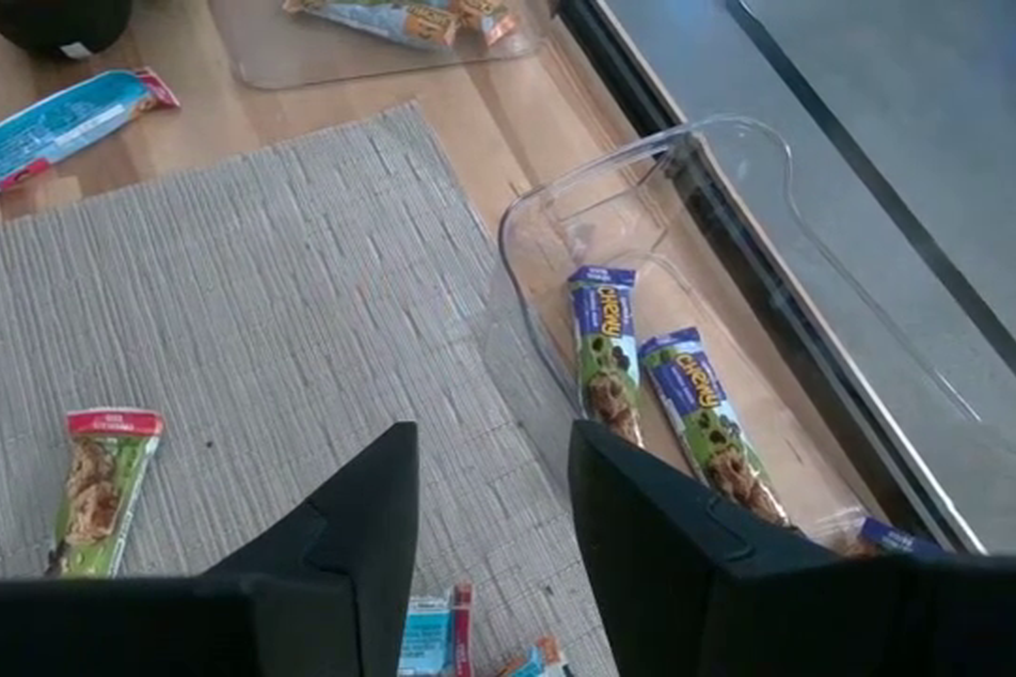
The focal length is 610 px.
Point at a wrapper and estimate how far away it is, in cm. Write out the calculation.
Pixel: (702, 416)
Opposite edges: (685, 449), (738, 423)
Apparent span = √((738 − 685)² + (449 − 423)²) = 59 px
Actual span ≈ 3.1 cm
Distance = focal length × actual span ÷ apparent span = 610 × 3.1 ÷ 59 = 32.1 cm
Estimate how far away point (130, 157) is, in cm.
37.8
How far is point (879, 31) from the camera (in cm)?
207.0
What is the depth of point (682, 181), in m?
0.417
